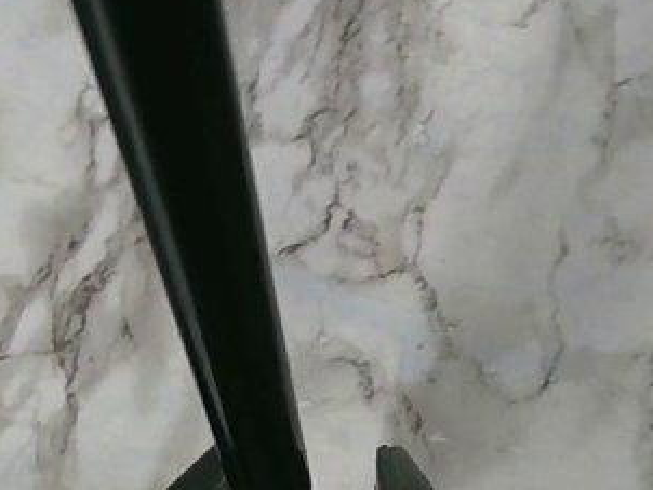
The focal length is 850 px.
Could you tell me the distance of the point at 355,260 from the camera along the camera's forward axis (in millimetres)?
289

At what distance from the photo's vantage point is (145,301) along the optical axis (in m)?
0.296

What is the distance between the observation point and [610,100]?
0.289 meters

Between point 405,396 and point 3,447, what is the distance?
0.467 feet

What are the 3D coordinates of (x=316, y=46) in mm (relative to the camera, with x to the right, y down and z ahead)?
(-3, -68, 304)

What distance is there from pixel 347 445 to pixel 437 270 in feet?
0.217

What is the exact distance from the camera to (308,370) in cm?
28.5

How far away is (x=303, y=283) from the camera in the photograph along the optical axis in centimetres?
29.0

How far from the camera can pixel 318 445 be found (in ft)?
0.918

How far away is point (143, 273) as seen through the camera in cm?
29.7

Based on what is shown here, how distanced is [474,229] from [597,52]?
7.2 cm

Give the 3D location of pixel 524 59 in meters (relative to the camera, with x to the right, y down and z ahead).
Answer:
(0.067, -0.062, 0.295)

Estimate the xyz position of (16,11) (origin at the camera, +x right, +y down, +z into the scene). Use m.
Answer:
(-0.112, -0.083, 0.320)

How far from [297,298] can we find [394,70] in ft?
0.279

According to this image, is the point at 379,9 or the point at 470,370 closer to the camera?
the point at 470,370

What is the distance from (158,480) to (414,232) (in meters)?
0.122

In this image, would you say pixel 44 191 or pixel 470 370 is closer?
pixel 470 370

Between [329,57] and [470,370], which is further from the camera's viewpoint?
[329,57]

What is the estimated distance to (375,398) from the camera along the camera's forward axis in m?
0.280

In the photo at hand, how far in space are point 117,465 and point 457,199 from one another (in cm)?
14.7

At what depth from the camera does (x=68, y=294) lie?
299 mm
